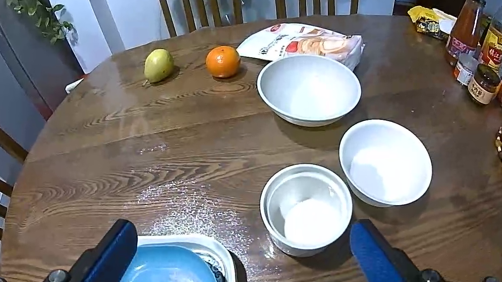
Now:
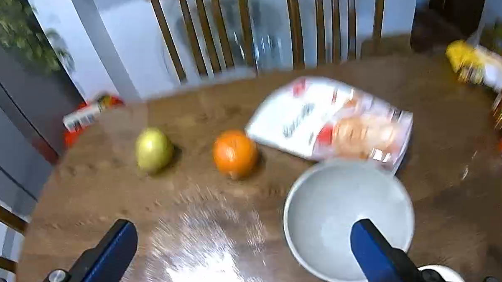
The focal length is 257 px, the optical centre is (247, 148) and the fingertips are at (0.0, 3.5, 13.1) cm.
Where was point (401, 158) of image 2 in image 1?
[353, 60]
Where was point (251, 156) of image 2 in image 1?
[236, 60]
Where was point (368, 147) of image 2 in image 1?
[324, 50]
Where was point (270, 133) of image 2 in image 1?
[251, 53]
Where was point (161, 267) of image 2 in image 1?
[157, 142]
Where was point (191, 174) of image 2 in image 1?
[186, 81]
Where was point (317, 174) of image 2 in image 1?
[283, 60]
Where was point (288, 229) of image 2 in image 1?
[261, 88]
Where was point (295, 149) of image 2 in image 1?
[269, 58]
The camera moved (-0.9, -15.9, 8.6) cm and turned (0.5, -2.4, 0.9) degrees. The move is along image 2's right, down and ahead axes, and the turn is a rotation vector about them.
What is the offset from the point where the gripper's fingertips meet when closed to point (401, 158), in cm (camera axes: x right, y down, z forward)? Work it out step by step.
In image 1: (353, 60)
Lens distortion: too large to triangulate
Depth by eye ≈ 29.1 cm
Right of the camera ≈ 20.0 cm
Down from the camera ≈ 1.3 cm
From the fingertips = (right, down, depth) - fingertips = (20.0, 1.3, 29.1) - (0.0, 3.5, 13.1) = (20.0, -2.2, 16.0) cm
If I closed now, would that point be between the fingertips? no
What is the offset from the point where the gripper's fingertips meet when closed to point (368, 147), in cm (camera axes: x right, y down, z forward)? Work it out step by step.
In image 1: (324, 50)
Lens distortion: too large to triangulate
Depth by eye ≈ 29.8 cm
Right of the camera ≈ 15.2 cm
Down from the camera ≈ -0.1 cm
From the fingertips = (right, down, depth) - fingertips = (15.2, -0.1, 29.8) - (0.0, 3.5, 13.1) = (15.2, -3.6, 16.7) cm
If I closed now, would that point be between the fingertips? no
